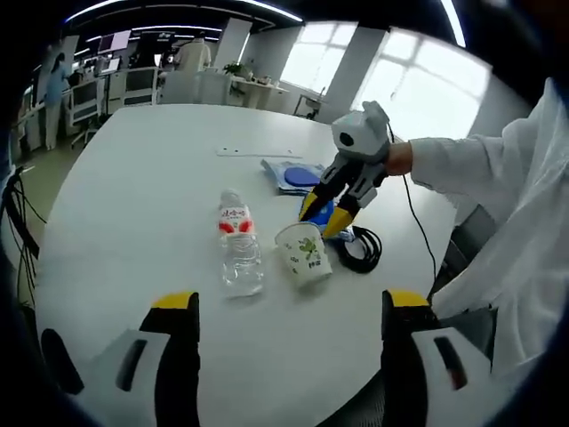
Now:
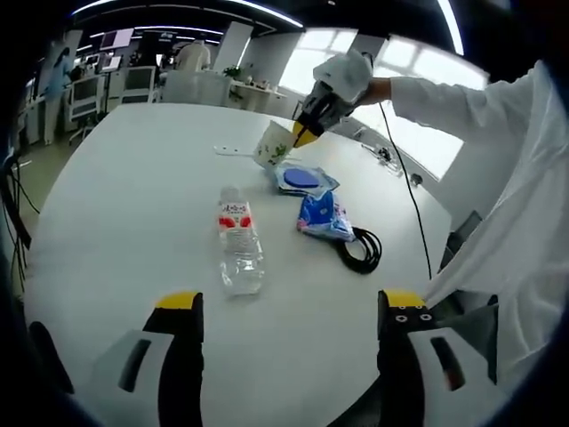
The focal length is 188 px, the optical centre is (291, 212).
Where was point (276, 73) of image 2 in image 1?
[277, 68]
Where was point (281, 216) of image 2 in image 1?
[281, 217]
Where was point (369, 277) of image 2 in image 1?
[368, 275]
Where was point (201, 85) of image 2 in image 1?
[202, 84]
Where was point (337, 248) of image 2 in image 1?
[336, 248]
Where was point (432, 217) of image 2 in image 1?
[436, 211]
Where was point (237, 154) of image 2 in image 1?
[238, 154]
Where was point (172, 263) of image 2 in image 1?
[175, 267]
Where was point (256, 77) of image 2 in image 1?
[257, 73]
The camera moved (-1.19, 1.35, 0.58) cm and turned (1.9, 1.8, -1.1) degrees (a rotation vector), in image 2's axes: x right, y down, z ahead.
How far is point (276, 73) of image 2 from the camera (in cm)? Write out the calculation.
Match in image 1: (277, 68)
Lens distortion: too large to triangulate
Depth by eye ≈ 383.3 cm
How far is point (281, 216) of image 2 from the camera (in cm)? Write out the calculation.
Match in image 1: (281, 217)
Lens distortion: small
With the camera's turn undone = (281, 217) rotated by (-1.9, -1.8, 1.1) degrees = (275, 223)
Disparity in y = 223 - 216 = 7 px, too small to triangulate
Depth by eye ≈ 35.8 cm
